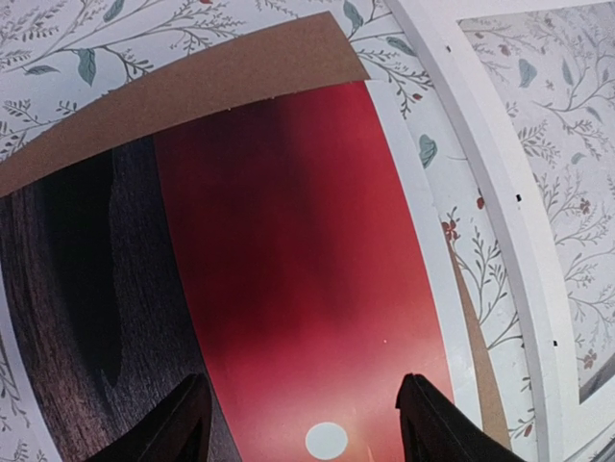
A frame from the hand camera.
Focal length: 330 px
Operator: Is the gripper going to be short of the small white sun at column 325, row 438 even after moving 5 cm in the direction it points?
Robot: No
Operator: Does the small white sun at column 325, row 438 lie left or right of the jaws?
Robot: Right
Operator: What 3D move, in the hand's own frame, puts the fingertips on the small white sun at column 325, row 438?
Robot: 1.1 cm to the right, then 9.0 cm down, then 3.0 cm forward
